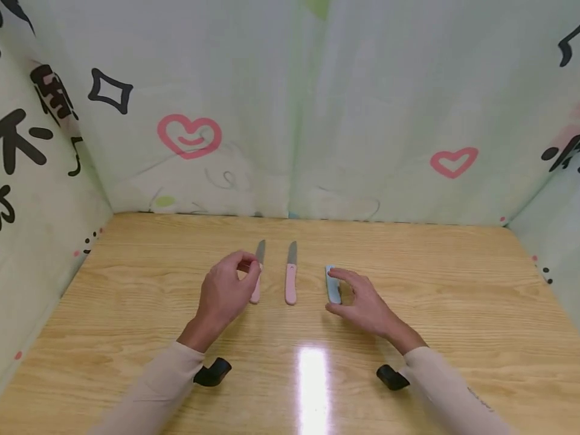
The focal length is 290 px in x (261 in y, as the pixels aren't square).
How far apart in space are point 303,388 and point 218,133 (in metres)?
0.538

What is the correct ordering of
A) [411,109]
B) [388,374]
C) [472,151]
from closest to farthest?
[388,374] < [411,109] < [472,151]

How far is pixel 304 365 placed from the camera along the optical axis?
508 mm

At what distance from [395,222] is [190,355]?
0.576 meters

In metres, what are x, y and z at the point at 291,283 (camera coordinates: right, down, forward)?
(0.003, 0.153, 0.613)

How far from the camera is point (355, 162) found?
0.610 meters

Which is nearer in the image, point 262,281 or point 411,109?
point 411,109

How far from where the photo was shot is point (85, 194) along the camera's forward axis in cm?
60.4

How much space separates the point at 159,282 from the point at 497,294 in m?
0.692

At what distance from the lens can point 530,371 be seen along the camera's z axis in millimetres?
516

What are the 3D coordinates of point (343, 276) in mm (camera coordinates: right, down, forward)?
(98, 120, 545)

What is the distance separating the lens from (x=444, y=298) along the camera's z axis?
0.605 metres

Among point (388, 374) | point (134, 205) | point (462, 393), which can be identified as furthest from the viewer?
point (134, 205)

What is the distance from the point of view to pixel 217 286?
41.7cm

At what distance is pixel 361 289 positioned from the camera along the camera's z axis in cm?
51.0

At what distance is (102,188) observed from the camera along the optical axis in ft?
2.161

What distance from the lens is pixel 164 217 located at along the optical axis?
731 millimetres

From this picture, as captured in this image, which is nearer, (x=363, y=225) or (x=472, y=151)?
(x=472, y=151)

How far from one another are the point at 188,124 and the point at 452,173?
1.798 feet

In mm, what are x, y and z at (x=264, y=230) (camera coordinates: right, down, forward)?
(-63, 34, 710)

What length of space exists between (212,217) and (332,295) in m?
0.362

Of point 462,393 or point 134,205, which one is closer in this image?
point 462,393

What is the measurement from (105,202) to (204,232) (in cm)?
25.0
